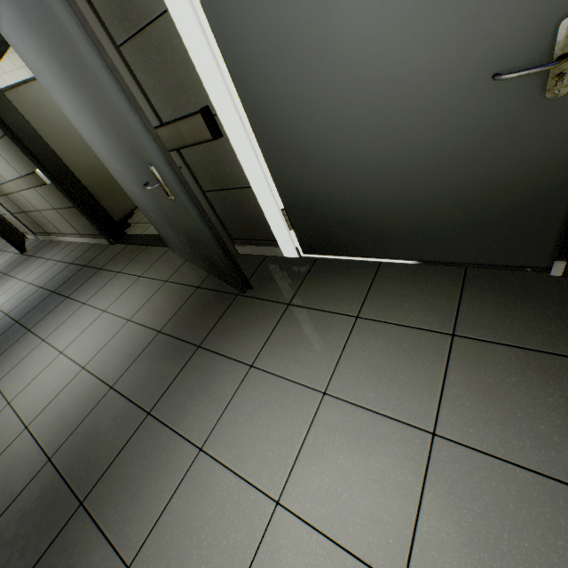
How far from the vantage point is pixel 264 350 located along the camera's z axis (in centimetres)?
179

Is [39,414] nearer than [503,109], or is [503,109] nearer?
[503,109]

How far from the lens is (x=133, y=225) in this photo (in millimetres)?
4492

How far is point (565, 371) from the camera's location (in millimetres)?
1151

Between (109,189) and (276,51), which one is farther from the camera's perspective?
(109,189)

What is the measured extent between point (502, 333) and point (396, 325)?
1.55 feet

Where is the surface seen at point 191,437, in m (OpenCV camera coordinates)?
(-0.50, 0.84, 1.54)

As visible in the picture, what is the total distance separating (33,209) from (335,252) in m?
5.57

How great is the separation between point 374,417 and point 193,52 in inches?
80.3

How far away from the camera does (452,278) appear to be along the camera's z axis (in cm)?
166

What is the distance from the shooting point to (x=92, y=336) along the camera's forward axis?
103 inches

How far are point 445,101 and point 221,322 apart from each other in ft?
5.91

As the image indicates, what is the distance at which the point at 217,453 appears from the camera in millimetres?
1428

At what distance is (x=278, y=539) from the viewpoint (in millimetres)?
1105

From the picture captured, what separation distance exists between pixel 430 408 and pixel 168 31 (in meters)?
2.27

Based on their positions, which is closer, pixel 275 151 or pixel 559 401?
pixel 559 401

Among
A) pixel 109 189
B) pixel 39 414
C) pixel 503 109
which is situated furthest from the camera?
pixel 109 189

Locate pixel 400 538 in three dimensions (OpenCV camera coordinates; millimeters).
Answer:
(406, 884, 987)

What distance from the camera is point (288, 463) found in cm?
128

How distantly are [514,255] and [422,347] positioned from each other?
0.69 meters

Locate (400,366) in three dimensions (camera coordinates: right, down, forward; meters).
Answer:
(0.58, 0.41, 1.40)

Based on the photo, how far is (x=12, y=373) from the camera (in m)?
2.68

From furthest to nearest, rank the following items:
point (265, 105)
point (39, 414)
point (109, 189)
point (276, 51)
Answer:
point (109, 189)
point (39, 414)
point (265, 105)
point (276, 51)
